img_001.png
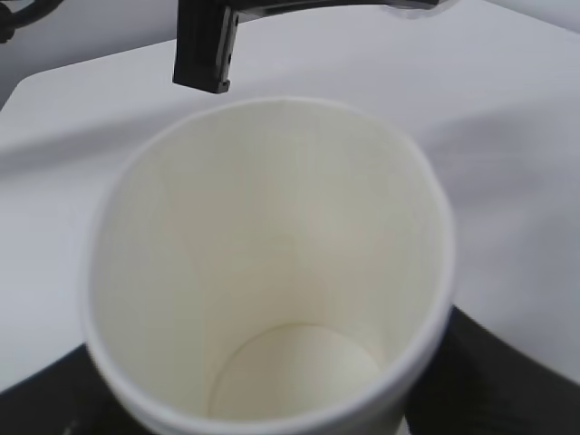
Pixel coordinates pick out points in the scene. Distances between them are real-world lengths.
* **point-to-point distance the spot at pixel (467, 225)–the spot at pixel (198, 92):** 0.345 m
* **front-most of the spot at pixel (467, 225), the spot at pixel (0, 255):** the spot at pixel (467, 225)
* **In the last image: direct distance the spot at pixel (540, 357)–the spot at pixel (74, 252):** 0.280 m
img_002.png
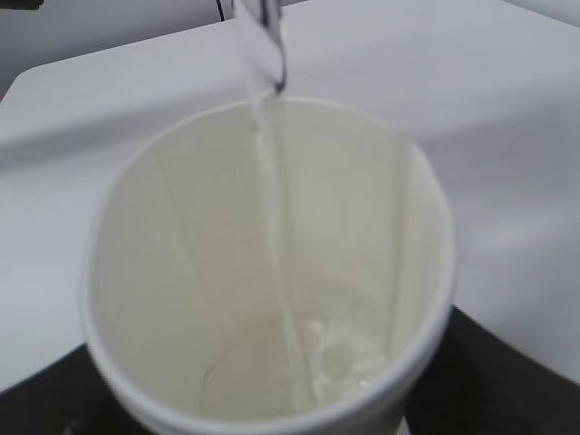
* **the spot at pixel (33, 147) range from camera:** 0.446 m
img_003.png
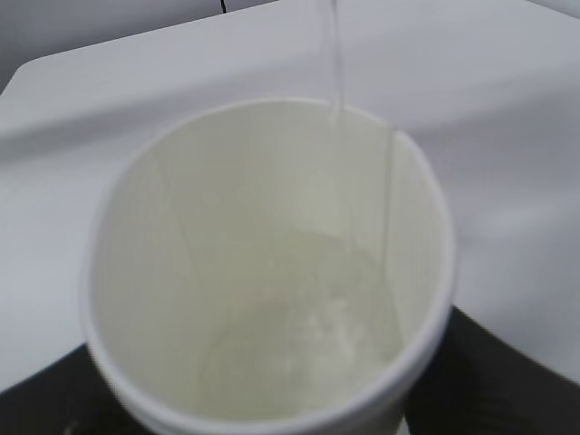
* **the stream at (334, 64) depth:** 0.465 m
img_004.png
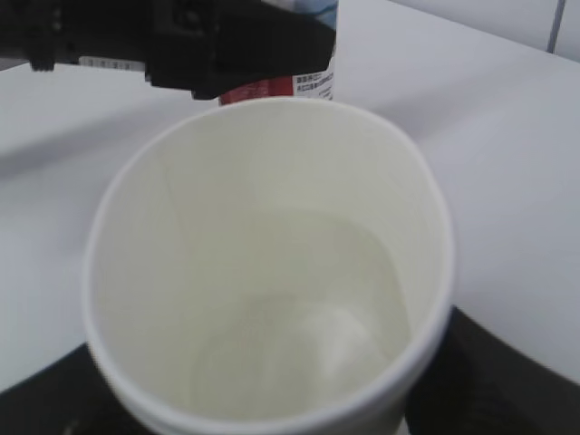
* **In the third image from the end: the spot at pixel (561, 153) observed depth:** 0.295 m
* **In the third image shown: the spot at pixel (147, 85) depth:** 0.508 m
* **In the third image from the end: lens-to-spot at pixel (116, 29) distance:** 0.644 m
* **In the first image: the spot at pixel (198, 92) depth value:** 0.501 m
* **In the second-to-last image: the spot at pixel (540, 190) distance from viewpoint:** 0.266 m
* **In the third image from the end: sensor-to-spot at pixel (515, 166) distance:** 0.292 m
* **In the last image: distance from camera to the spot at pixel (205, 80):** 0.234 m
